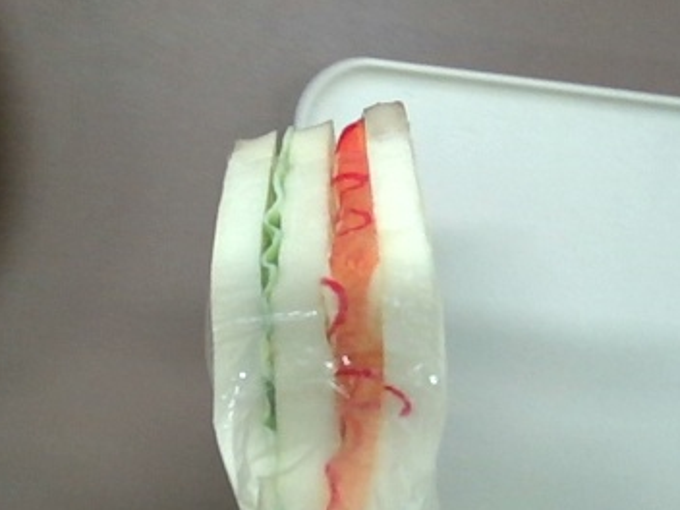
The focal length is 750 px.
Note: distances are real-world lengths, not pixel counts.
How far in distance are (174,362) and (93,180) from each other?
101 mm

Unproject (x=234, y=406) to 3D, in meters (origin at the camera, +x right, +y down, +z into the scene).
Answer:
(-0.022, 0.032, 0.159)

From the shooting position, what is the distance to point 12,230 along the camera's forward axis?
390mm

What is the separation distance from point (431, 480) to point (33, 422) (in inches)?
12.32

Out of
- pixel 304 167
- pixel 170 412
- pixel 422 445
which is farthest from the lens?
pixel 170 412

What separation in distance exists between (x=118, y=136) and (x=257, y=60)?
0.08 metres

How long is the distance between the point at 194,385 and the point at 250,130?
0.448 ft

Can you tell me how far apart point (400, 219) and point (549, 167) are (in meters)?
0.23

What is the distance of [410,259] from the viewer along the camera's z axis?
0.540 ft

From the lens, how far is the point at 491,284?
1.278 ft

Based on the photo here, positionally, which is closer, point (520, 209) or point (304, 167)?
point (304, 167)

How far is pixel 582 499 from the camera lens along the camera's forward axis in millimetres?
403

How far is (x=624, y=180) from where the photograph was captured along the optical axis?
0.38 meters

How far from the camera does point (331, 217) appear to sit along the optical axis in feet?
0.59

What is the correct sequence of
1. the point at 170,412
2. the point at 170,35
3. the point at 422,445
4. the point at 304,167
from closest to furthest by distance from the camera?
the point at 422,445, the point at 304,167, the point at 170,35, the point at 170,412

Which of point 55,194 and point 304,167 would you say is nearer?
point 304,167

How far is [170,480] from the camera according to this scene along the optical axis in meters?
0.41

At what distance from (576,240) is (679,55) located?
10.5 centimetres

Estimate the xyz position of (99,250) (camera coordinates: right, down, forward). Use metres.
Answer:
(-0.122, -0.002, 0.391)

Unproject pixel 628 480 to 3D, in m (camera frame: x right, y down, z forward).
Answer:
(0.161, 0.125, 0.401)

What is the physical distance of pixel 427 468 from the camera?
152 mm

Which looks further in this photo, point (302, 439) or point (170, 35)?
point (170, 35)

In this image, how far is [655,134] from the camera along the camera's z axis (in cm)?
37.8
